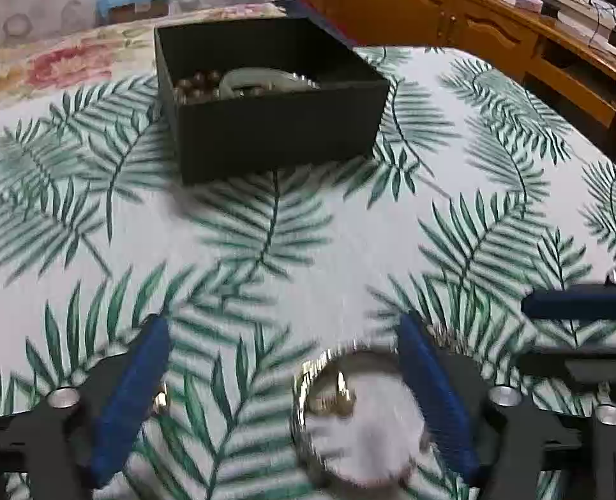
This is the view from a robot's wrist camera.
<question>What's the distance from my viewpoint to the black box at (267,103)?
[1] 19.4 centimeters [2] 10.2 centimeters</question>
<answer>1</answer>
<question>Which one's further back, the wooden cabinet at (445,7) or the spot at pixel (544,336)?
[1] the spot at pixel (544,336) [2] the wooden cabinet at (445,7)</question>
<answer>2</answer>
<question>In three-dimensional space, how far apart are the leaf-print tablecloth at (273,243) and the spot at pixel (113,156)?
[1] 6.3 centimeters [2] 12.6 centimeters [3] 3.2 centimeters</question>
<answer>2</answer>
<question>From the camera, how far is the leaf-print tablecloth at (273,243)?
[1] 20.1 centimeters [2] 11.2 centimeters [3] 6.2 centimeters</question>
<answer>1</answer>
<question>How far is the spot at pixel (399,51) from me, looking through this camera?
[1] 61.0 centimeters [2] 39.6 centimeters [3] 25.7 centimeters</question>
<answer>2</answer>
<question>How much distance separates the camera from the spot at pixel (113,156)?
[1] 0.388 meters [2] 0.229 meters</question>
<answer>2</answer>
